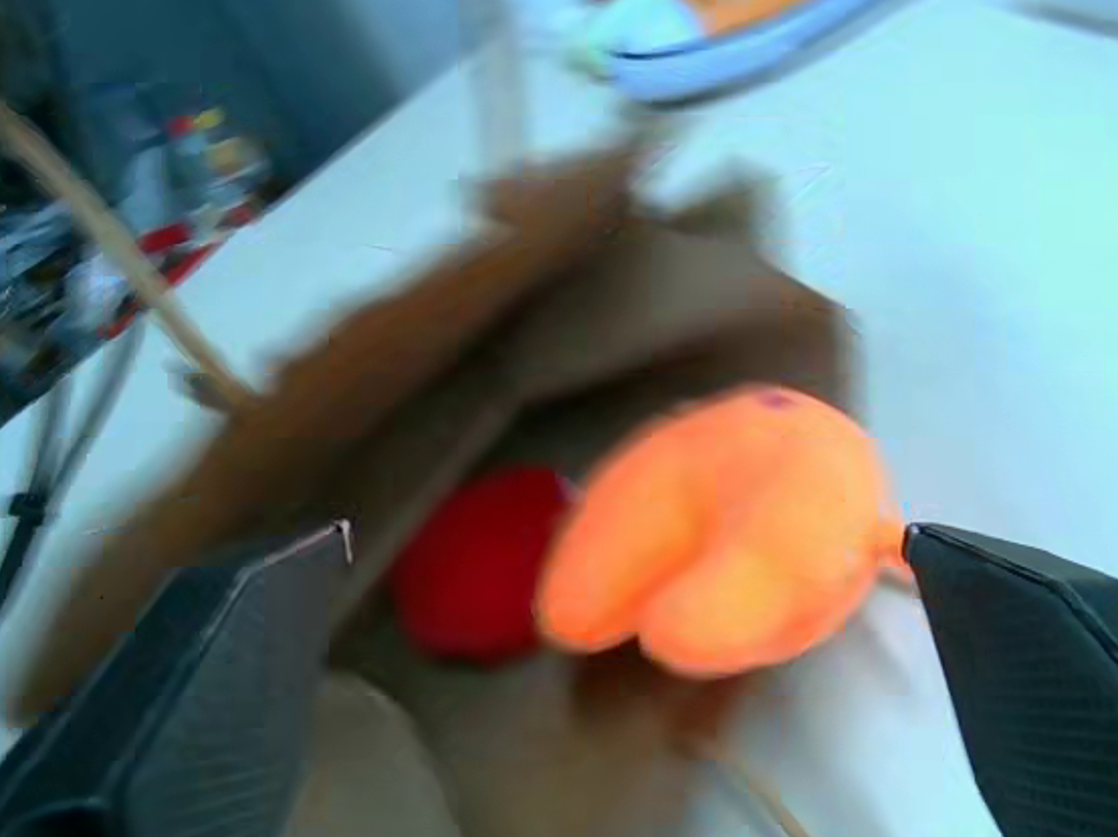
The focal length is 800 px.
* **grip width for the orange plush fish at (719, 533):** 9.0 cm
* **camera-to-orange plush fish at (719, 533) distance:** 18.7 cm
